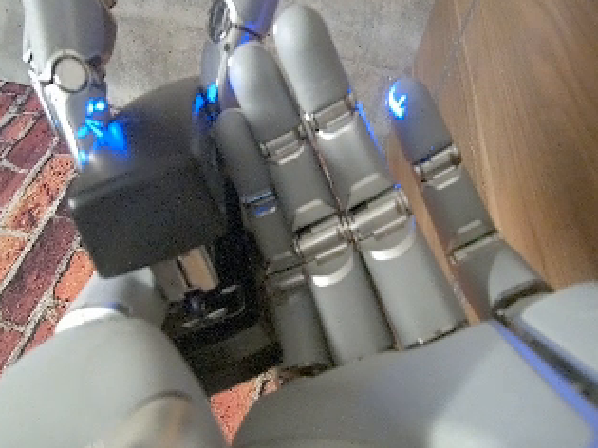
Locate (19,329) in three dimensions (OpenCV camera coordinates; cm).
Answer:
(-40.3, 14.0, 59.2)

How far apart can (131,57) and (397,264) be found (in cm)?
94.7

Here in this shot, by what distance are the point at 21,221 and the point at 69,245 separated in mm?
100

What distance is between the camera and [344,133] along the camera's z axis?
105mm

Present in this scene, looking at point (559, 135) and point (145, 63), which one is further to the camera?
point (145, 63)

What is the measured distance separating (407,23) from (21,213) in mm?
747

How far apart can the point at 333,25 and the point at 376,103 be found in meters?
0.173

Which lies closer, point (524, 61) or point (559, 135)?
point (559, 135)

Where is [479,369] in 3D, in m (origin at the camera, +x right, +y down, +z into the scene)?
(0.030, 0.022, 0.070)

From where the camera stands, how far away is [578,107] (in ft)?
0.927

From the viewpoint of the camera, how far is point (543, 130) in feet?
1.044

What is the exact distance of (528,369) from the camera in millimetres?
67

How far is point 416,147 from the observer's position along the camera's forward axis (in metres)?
0.122

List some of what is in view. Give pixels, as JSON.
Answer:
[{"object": "stapler", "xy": [143, 207]}]

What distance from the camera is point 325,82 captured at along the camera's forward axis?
104mm

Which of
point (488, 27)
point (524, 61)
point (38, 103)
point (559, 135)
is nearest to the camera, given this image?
point (559, 135)

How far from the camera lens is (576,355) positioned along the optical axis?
0.222ft

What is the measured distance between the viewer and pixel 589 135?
0.264 m
